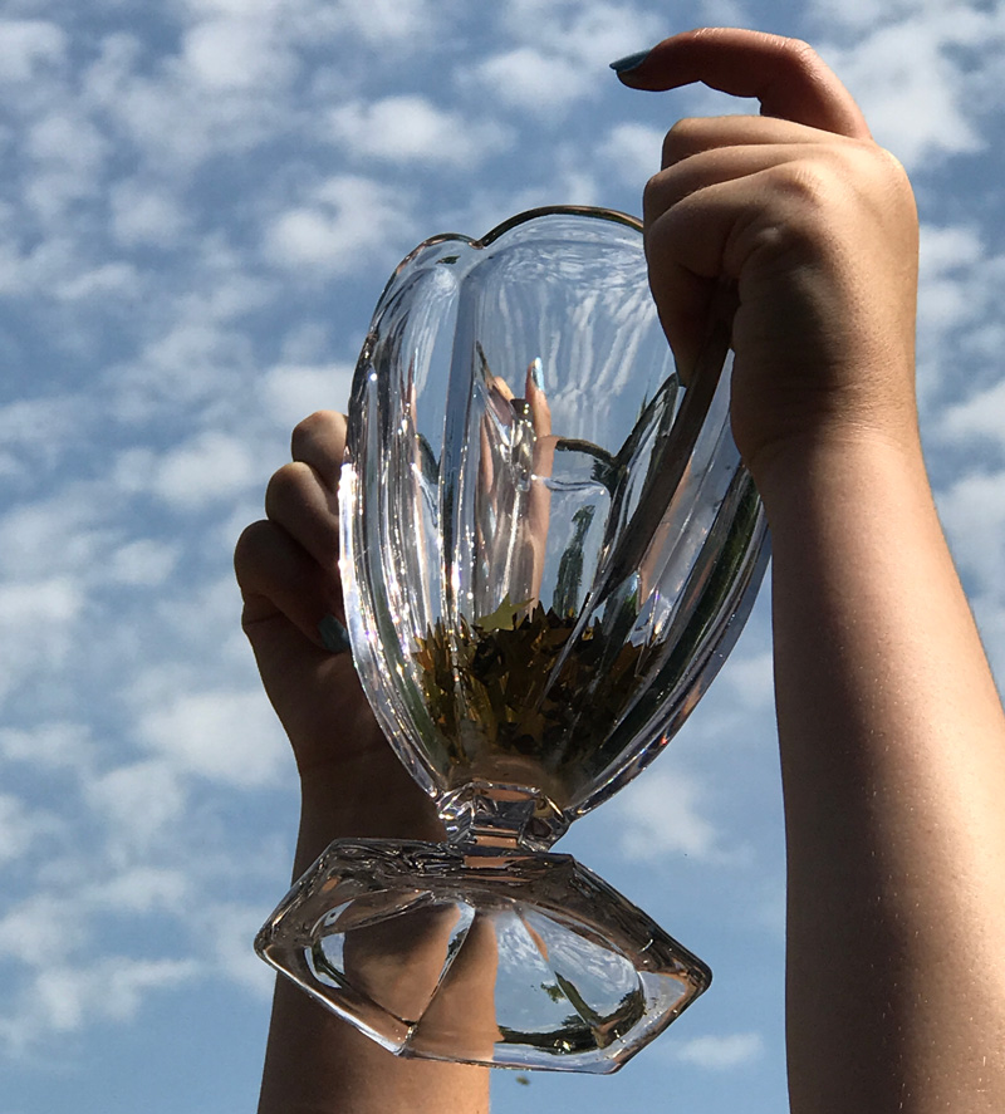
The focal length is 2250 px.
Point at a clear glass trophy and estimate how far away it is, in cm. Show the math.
Pixel: (520, 641)
Endpoints: (476, 1061), (570, 207)
Size in pixels = √((570 − 476)² + (1061 − 207)²) = 859 px
Physical size ≈ 24.5 cm
Distance = focal length × physical size / size in pixels = 2250 × 24.5 / 859 = 64.2 cm
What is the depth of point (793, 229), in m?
0.607
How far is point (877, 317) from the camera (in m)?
0.615
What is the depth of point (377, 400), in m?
0.687
